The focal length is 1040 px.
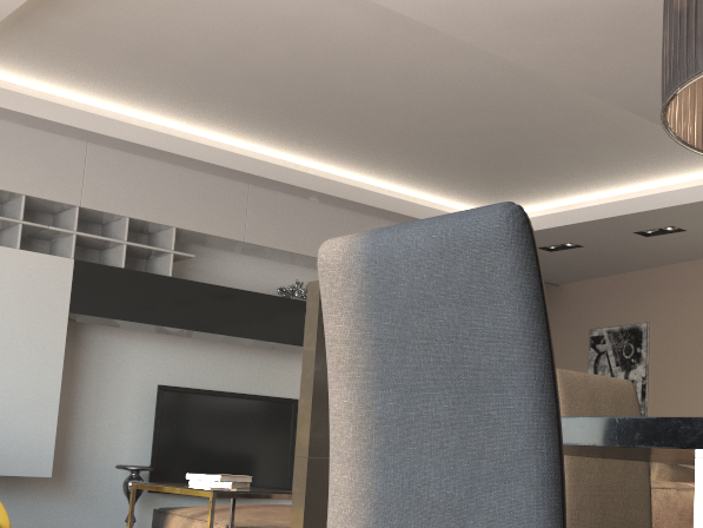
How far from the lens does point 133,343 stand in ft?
22.5

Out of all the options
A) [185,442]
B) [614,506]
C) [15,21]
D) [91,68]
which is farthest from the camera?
[185,442]

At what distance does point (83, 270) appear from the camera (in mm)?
6302

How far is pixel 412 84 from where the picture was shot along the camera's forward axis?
219 inches

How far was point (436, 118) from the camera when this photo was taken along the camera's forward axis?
19.9 ft

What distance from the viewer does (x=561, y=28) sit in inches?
169

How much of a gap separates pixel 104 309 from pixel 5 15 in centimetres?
216

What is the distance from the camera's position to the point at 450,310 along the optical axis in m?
1.15

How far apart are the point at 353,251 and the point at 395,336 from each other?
0.41 feet

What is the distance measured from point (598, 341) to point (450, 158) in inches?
127

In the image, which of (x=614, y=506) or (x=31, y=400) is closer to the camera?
(x=614, y=506)

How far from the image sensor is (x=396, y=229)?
123 centimetres

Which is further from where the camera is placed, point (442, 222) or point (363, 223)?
point (363, 223)

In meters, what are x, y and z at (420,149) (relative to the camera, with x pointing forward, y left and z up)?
(6.66, -0.45, 0.73)

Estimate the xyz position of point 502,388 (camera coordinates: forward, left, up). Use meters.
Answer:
(1.09, -0.16, -0.13)

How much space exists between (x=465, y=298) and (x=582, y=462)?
1.68 m

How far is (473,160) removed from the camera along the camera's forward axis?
6.82m

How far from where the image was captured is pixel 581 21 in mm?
4210

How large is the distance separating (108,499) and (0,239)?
174cm

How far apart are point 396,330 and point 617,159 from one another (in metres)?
5.63

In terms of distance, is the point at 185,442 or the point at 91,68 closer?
the point at 91,68

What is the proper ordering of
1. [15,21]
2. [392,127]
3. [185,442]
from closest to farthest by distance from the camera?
1. [15,21]
2. [392,127]
3. [185,442]

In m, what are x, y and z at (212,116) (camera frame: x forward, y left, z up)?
(6.36, 0.82, 0.88)
